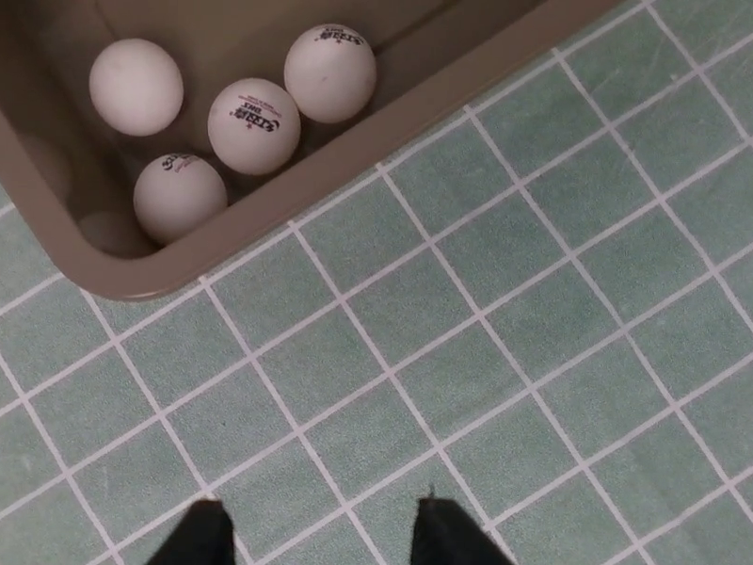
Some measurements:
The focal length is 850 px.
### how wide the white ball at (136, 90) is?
1.5 in

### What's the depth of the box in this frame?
14.1 in

